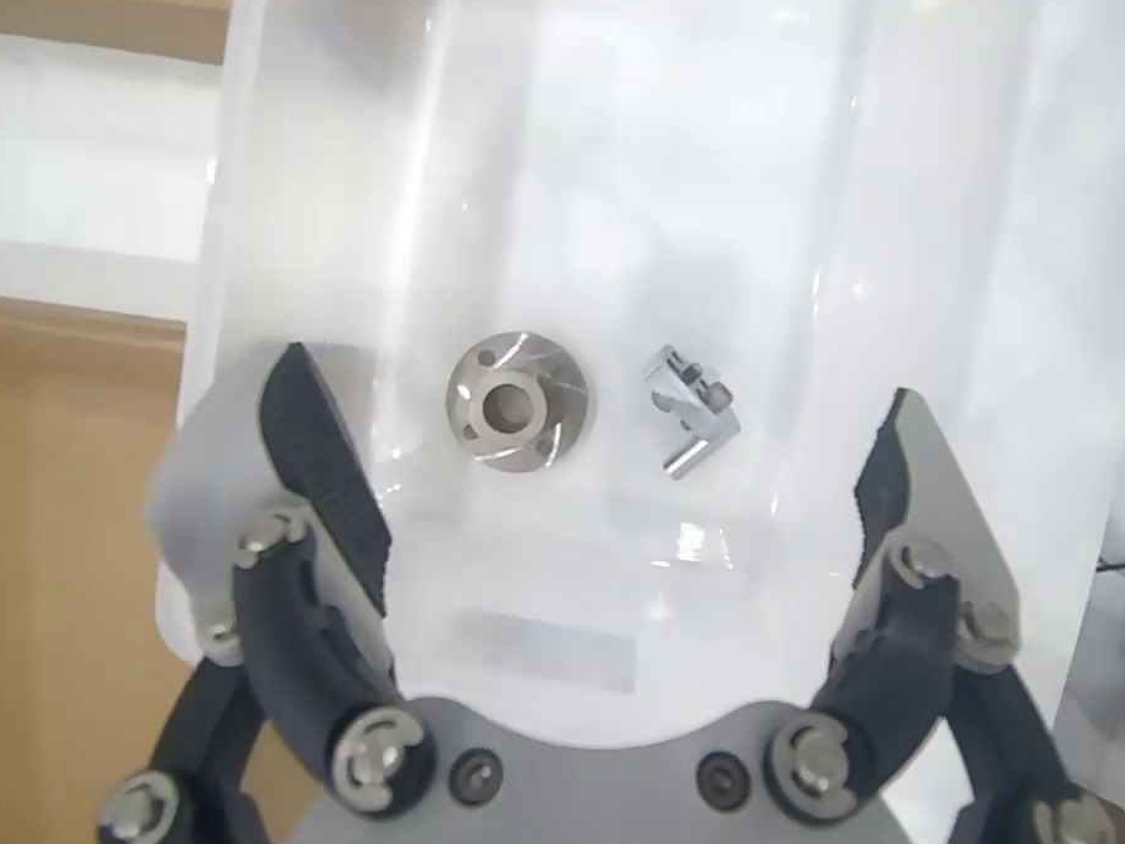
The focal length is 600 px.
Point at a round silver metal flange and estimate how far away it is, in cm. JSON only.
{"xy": [517, 397], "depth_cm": 23.0}
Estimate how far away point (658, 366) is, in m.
0.236
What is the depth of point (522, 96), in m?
0.236
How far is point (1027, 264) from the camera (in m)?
0.227
